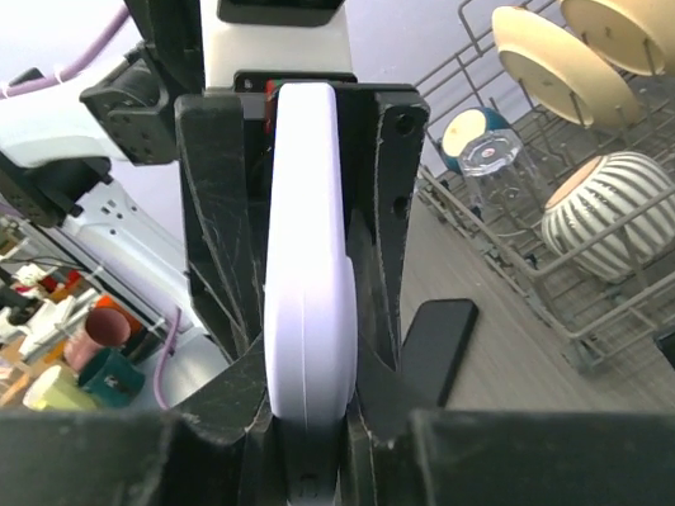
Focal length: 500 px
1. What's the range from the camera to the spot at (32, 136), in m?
0.398
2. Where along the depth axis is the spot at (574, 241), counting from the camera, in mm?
395
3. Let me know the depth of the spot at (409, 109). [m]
0.189
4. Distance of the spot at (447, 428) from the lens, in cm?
3.3
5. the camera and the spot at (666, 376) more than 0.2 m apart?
Yes.
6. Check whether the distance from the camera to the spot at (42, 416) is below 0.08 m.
Yes.
